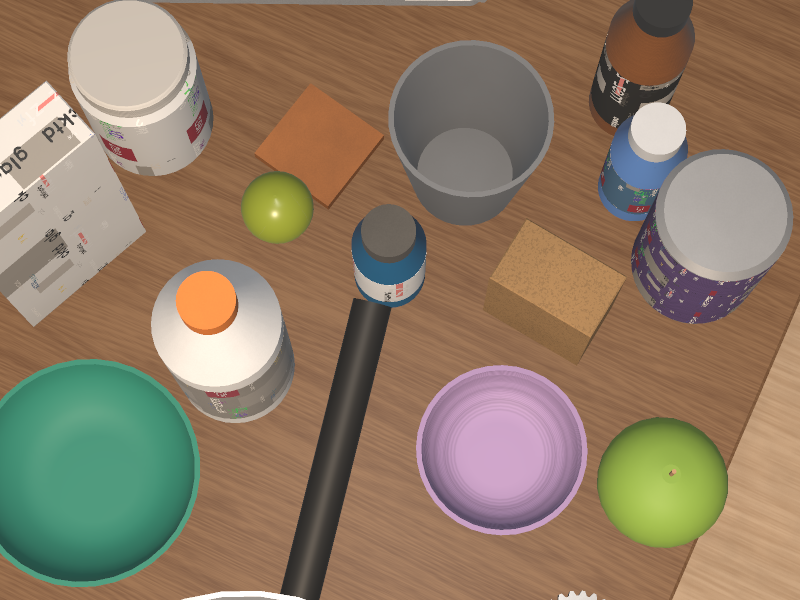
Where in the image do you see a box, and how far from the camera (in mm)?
(552, 291), 946 mm

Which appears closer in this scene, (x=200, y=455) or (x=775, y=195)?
(x=775, y=195)

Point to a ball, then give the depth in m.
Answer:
[277, 207], 0.996 m

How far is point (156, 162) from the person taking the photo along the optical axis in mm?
1015

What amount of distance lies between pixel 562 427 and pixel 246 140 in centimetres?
25.9

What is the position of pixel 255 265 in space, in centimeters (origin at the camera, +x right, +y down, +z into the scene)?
(-8.6, -2.1, 103.1)

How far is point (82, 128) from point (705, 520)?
0.39m

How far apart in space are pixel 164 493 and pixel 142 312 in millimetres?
110

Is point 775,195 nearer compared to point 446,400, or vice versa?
point 775,195

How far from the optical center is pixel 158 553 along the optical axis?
3.136 ft

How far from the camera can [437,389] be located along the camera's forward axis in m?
1.01

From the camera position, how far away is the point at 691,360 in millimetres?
1017

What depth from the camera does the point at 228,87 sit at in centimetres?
105.8

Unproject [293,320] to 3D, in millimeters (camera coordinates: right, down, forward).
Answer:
(-63, 12, 1023)

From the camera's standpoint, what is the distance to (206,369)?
89.0 centimetres

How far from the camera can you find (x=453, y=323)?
3.355 ft

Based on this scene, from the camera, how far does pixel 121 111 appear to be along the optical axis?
93.7 centimetres

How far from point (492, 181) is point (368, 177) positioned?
0.07 metres
